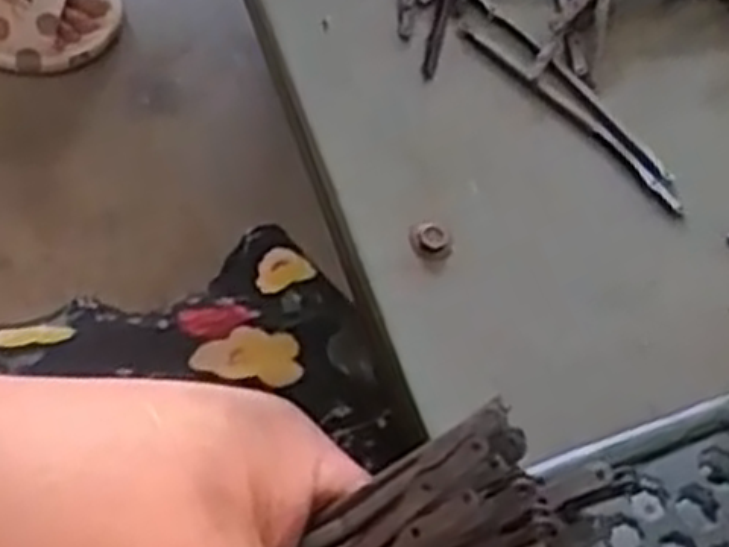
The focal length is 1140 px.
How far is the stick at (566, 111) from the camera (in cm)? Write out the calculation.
Opposite edges: (466, 25), (683, 209)
Actual size ≈ 9.7 cm
Size in pixels = √((683 − 466)² + (209 − 25)²) = 285 px
Distance from the camera = focal length × actual size ÷ size in pixels = 1140 × 9.7 ÷ 285 = 38.8 cm
